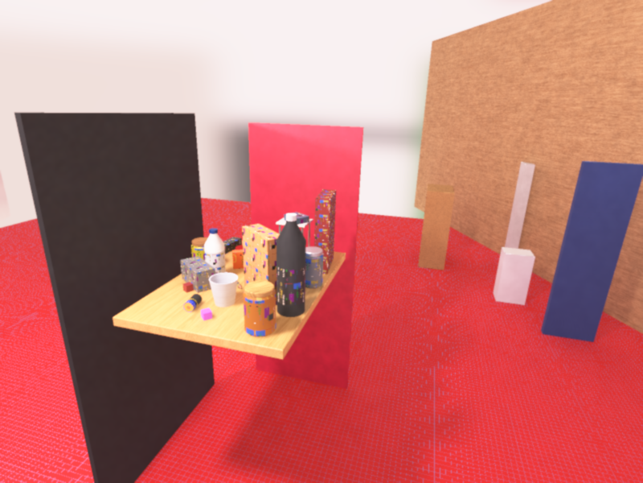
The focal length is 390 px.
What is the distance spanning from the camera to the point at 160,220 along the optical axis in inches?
62.10

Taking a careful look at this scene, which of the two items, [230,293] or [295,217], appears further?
[230,293]

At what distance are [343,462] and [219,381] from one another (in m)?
0.86

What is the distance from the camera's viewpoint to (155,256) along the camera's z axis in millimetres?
1574

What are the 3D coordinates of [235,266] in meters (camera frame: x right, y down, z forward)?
(-0.338, 0.096, 1.507)

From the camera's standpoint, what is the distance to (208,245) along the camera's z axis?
1.35m

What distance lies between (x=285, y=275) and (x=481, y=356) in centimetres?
191.8

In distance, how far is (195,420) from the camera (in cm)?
193.3

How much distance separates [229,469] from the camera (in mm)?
1676

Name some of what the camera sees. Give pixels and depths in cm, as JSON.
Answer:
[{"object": "box", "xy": [197, 273], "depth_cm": 128.6}, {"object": "battery", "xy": [192, 303], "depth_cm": 118.0}, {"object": "jar", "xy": [260, 308], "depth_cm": 103.3}]

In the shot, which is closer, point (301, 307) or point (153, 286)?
point (301, 307)

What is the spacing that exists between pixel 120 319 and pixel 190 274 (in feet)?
0.87

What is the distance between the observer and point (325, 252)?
1459 millimetres

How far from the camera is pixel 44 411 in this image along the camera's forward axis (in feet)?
6.43

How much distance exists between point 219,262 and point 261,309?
0.41m

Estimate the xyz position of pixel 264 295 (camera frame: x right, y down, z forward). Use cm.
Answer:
(-15.3, 14.5, 102.8)

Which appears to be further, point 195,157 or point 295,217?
point 195,157

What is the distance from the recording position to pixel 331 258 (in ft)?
5.18
